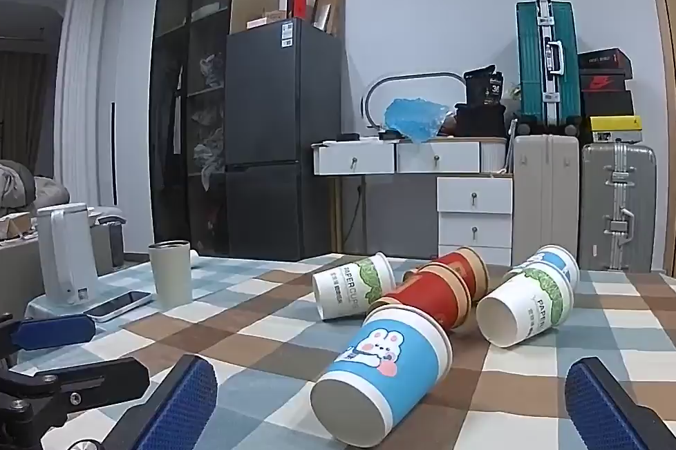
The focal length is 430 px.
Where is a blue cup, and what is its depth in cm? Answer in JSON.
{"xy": [399, 354], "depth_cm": 27.0}
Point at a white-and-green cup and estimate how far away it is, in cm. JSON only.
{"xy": [534, 301], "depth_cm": 40.4}
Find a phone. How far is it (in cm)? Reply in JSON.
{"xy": [127, 301], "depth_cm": 83.4}
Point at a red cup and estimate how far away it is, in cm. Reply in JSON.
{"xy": [434, 289], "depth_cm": 41.8}
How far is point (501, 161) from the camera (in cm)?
217.2
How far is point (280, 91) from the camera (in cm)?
246.3
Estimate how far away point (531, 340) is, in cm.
42.5
